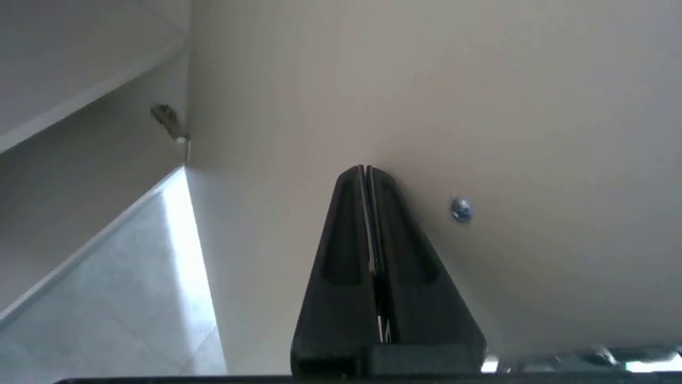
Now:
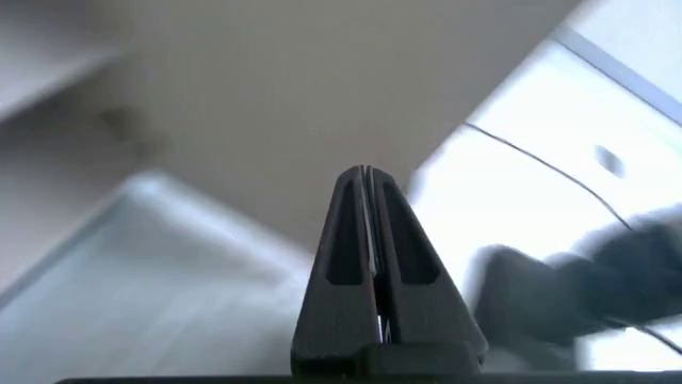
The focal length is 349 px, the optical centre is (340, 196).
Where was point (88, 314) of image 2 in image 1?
[123, 310]
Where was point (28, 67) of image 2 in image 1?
[103, 68]
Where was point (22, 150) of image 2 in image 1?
[67, 145]
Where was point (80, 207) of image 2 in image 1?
[121, 204]
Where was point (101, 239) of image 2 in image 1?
[135, 235]
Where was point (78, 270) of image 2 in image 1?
[113, 266]
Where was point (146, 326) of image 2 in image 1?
[178, 325]
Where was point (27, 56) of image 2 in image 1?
[101, 56]
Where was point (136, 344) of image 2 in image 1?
[169, 342]
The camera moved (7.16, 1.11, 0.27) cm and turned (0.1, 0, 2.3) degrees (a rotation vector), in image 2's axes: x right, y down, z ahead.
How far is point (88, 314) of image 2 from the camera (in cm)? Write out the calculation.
Same point in image 1: (123, 310)
Lens distortion: small
Without the rotation = (123, 310) rotated by (-0.1, 0, -2.3) degrees = (128, 319)
Parallax in x = 128 − 88 = 40 px
Pixels from centre = 128 − 340 = -212 px
Depth = (focal length × move right − pixels from centre × move ahead) ÷ parallax = (349 × 7.16 − (-212) × 0.27) ÷ 40 = (2498.84 − (-57.24)) ÷ 40 = 2556.08 ÷ 40 = 63.9 cm
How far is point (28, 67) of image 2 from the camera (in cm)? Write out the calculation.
Same point in image 1: (103, 68)
Lens distortion: small
Without the rotation = (103, 68) rotated by (-0.1, 0, -2.3) degrees = (98, 78)
Parallax in x = 98 − 28 = 70 px
Pixels from centre = 98 − 340 = -242 px
Depth = (focal length × move right − pixels from centre × move ahead) ÷ parallax = (349 × 7.16 − (-242) × 0.27) ÷ 70 = (2498.84 − (-65.34)) ÷ 70 = 2564.18 ÷ 70 = 36.6 cm
